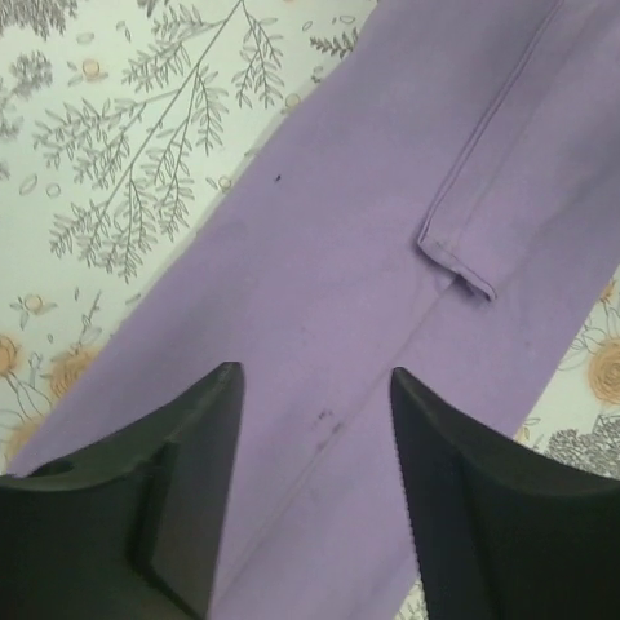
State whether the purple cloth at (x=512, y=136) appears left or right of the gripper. Right, I think.
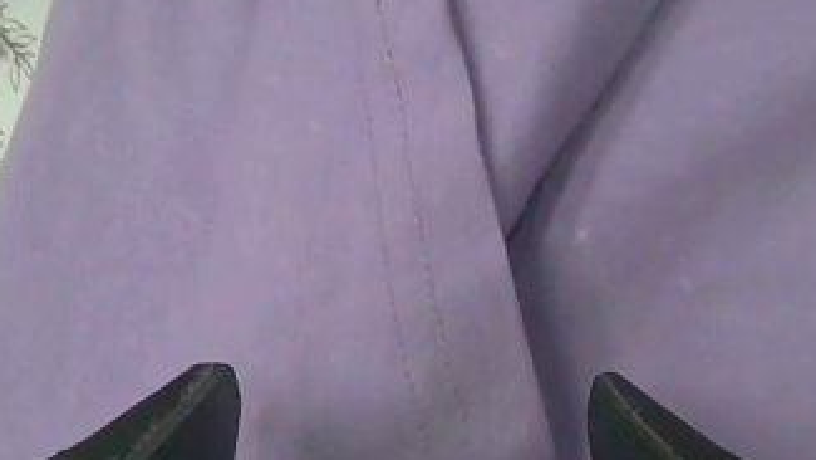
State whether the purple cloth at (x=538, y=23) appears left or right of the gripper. Right, I think.
